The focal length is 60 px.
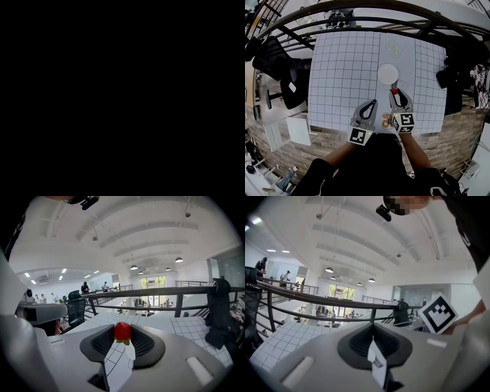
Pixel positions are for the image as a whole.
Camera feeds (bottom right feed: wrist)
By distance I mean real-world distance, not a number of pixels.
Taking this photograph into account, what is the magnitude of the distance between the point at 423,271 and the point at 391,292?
8.438 feet

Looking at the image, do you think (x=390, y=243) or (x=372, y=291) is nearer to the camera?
(x=390, y=243)

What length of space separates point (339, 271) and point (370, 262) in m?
3.355

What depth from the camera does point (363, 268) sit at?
208.35 inches

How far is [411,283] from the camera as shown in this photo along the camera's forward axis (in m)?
3.265

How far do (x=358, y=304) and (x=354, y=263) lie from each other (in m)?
4.753

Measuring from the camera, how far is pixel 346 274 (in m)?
6.009

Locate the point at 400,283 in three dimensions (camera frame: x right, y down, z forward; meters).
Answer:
(2.289, -0.739, 3.842)

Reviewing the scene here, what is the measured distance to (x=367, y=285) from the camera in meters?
6.586

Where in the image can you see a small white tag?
(376, 361)

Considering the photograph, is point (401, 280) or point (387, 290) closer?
point (401, 280)

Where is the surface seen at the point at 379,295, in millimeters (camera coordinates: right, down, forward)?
(1054, 91, 5221)

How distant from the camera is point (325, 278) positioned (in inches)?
218.27

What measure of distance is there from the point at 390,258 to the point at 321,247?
442.2 cm

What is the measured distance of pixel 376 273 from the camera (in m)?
5.746

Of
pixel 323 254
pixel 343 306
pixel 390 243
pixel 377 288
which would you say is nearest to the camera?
pixel 343 306

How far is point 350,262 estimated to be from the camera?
4496 mm

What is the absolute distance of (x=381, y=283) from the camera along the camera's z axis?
5.194 metres
